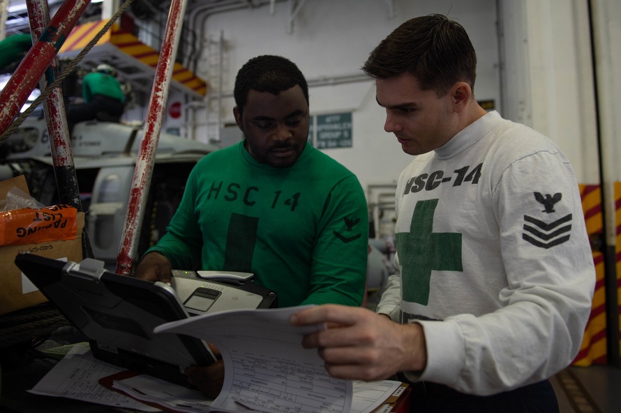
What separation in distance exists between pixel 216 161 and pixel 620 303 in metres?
2.94

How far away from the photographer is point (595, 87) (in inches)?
116

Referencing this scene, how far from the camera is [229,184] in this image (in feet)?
4.30

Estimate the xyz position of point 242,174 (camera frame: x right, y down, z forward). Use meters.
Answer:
(-0.22, -0.10, 1.32)

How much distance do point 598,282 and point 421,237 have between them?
2.62 metres

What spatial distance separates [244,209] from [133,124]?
377 cm

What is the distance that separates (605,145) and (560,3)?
1.09 meters

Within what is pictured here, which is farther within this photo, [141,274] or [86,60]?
[86,60]

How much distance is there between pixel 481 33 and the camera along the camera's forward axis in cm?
601

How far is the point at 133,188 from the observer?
113 centimetres

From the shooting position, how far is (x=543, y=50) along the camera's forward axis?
3.00 m

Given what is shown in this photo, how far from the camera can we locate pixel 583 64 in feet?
9.58

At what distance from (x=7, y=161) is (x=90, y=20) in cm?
421

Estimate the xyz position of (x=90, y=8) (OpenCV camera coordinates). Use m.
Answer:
(-3.44, -3.10, 6.29)

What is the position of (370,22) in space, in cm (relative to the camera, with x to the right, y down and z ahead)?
(98, -303, 660)

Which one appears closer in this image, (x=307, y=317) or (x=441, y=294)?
(x=307, y=317)

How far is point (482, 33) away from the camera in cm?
600

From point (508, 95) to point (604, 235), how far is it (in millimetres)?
2854

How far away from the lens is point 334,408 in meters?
0.67

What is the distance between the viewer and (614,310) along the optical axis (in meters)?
2.82

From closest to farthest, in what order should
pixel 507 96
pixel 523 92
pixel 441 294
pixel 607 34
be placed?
1. pixel 441 294
2. pixel 607 34
3. pixel 523 92
4. pixel 507 96

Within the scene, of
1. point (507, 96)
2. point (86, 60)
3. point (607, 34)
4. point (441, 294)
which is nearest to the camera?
point (441, 294)

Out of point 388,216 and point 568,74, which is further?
point 388,216
